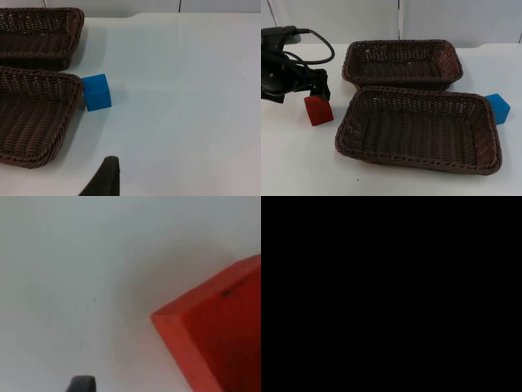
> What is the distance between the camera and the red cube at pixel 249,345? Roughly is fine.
About 15 cm
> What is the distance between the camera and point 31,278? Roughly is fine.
About 19 cm
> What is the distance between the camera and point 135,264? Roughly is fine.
About 20 cm
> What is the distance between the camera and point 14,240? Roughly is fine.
About 19 cm
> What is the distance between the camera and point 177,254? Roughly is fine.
About 20 cm
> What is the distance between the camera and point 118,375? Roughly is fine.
About 19 cm
